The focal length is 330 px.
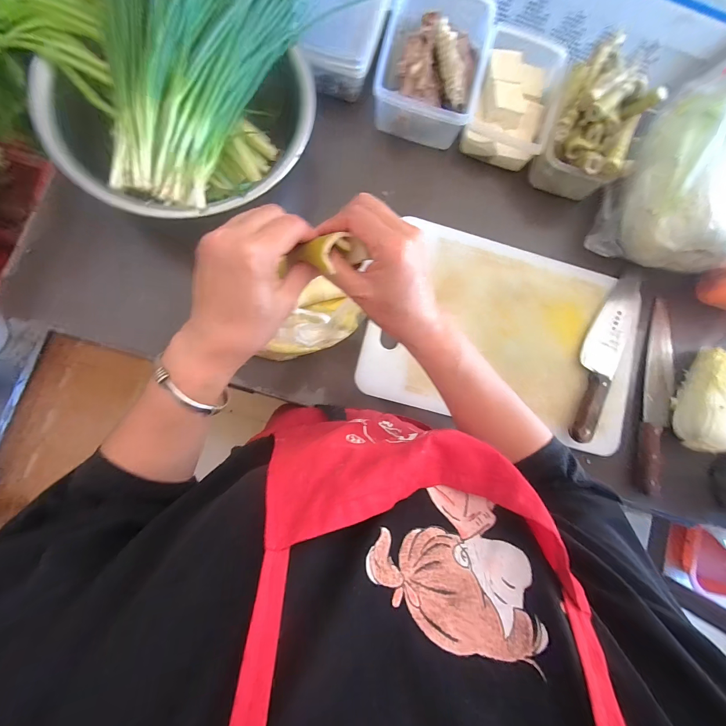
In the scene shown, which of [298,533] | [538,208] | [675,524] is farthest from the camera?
[675,524]

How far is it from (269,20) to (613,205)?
0.57 metres

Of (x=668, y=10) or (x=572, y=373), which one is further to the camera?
(x=668, y=10)

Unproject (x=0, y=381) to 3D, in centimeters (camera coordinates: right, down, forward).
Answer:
(-127.4, 6.6, 114.8)

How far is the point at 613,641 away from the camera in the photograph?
0.549 feet

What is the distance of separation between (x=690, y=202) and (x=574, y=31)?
1.21 metres

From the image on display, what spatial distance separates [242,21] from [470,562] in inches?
24.52

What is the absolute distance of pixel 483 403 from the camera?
28.4 centimetres

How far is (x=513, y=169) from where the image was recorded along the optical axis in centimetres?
54.8

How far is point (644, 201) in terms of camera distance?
1.572 ft

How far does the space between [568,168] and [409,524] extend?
55.6 centimetres

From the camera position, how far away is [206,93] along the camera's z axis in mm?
407

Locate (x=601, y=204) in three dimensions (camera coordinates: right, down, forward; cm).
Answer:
(40.0, -26.5, 54.7)

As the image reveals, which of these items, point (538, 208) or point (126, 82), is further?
point (538, 208)

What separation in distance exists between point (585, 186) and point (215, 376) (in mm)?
636

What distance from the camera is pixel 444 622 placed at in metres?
0.17

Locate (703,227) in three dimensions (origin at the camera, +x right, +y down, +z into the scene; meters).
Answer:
(0.455, -0.180, 0.436)

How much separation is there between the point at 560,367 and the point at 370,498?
0.45 m

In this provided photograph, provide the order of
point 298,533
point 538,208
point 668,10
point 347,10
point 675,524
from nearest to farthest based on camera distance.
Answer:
point 298,533
point 347,10
point 538,208
point 675,524
point 668,10

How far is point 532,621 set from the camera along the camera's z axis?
0.17 m

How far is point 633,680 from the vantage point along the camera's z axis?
15.4cm

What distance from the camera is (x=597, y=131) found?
46.6 cm
